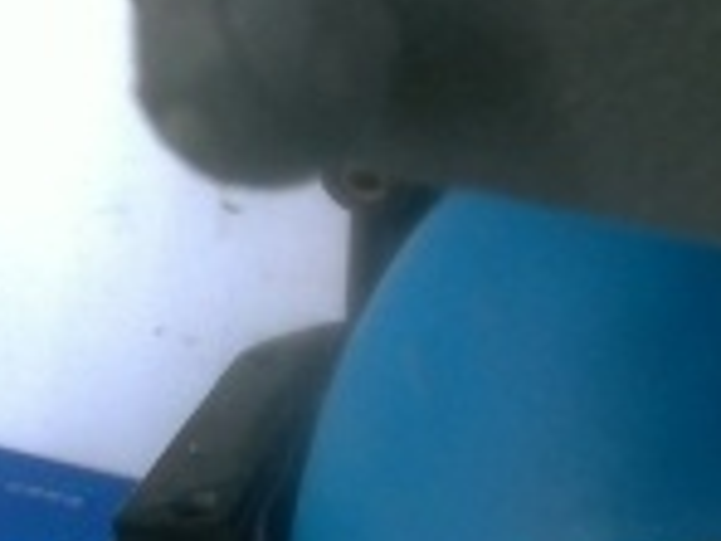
| sensor-to-spot at pixel (99, 431) distance | 38.1cm |
| sensor-to-spot at pixel (367, 475) distance | 7.5cm |
| sensor-to-spot at pixel (104, 445) distance | 38.2cm |
